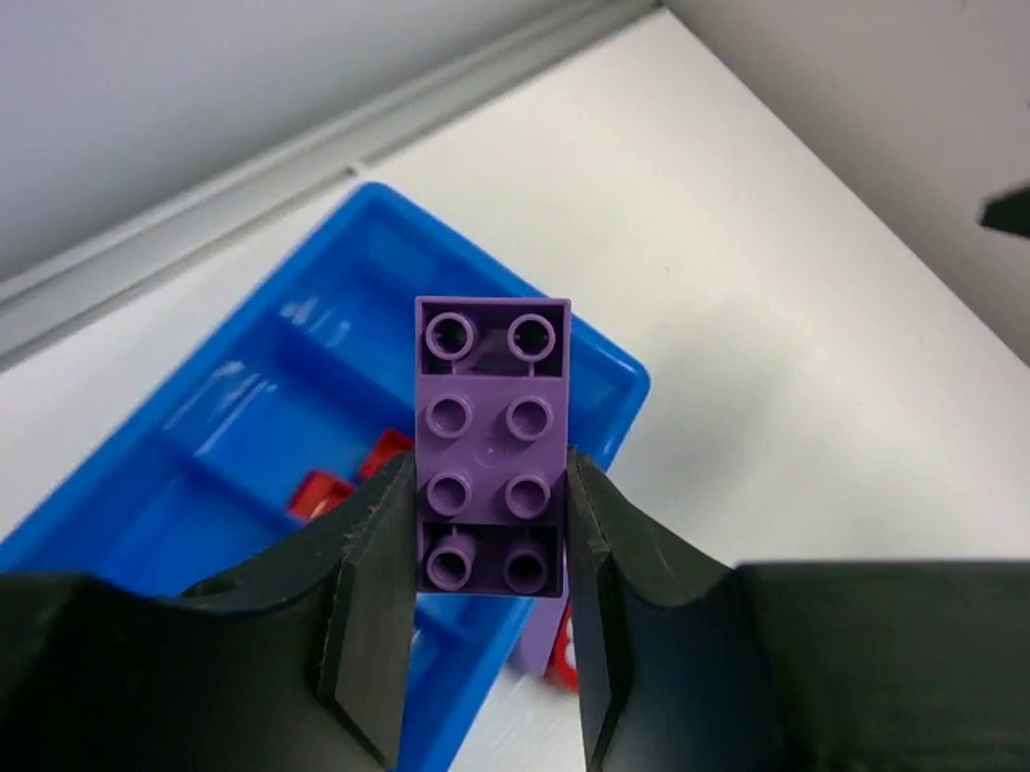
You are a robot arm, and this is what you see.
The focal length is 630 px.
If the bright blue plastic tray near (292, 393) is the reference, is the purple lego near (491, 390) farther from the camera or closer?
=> closer
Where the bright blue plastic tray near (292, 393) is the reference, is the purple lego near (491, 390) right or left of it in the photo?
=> right
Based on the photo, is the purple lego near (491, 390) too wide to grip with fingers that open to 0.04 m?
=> no
